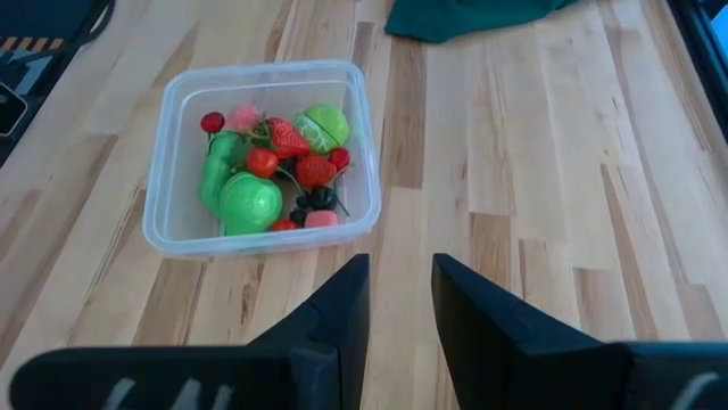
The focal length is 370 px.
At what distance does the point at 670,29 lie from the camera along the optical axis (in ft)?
1.573

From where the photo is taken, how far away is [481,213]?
348 millimetres

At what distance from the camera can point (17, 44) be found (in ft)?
1.424

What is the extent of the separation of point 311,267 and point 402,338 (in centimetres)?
9.7

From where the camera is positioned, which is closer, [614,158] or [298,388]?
[298,388]

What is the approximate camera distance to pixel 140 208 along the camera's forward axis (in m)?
0.343

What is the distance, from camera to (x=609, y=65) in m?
0.445

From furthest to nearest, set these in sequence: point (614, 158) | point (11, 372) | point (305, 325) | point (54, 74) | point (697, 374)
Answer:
point (54, 74), point (614, 158), point (11, 372), point (305, 325), point (697, 374)

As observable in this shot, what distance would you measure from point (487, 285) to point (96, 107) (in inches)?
18.43

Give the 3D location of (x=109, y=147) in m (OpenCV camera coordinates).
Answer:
(-0.264, -0.061, 0.374)

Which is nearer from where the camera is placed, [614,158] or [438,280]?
[438,280]

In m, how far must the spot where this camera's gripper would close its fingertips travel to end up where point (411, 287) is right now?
0.213

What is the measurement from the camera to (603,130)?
1.302ft

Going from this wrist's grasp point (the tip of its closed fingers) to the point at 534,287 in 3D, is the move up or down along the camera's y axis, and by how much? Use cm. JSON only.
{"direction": "down", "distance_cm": 5.1}

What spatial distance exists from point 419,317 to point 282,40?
363mm

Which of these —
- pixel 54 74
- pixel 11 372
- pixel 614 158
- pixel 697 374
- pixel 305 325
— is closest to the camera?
pixel 697 374

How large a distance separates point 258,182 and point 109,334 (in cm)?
17.0

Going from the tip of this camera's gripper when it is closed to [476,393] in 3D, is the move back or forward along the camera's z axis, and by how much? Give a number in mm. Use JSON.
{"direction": "back", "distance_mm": 36}

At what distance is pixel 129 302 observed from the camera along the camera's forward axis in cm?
30.5

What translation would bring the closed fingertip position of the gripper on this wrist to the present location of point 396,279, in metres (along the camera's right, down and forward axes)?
(0.014, 0.044, 0.208)

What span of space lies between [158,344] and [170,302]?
0.109 ft

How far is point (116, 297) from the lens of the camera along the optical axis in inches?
12.08

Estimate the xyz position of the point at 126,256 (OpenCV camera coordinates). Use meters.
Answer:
(-0.213, 0.044, 0.322)

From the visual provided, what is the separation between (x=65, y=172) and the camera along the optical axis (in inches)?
14.15

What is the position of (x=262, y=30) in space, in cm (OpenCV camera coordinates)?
(-13.3, -22.2, 46.1)

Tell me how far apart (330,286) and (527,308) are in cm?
4.1
